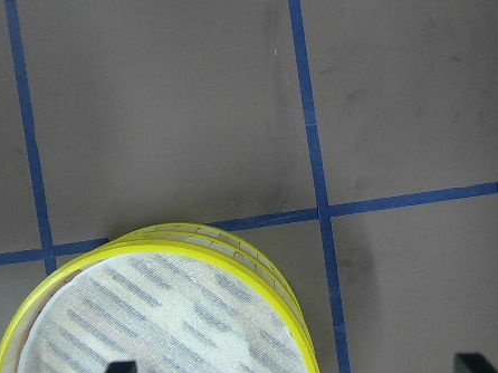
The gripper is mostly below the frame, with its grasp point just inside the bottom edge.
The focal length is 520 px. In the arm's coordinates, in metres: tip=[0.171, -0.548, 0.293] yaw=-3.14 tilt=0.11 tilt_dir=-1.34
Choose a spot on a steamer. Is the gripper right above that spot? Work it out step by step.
Steamer: at (156, 347)
Where the gripper would land: (277, 249)
Offset right in the picture ~ -0.089 m
Offset up in the picture ~ -0.060 m
Picture right, in the arm's axes = (cos(yaw), sin(yaw)) = (cos(-3.14), sin(-3.14)) = (-1.000, -0.002)
Picture up, in the arm's axes = (-sin(yaw), cos(yaw)) = (0.002, -1.000)
Move = offset right * picture right + offset up * picture up = -0.089 * (-1.000, -0.002) + (-0.060) * (0.002, -1.000) = (0.089, 0.060) m
New position = tip + move = (0.171, -0.548) + (0.089, 0.060) = (0.260, -0.488) m
Length of the move = sqrt(0.089**2 + 0.060**2) = 0.107 m
Lined up (within 0.02 m)? 0.107 >= 0.02, so no
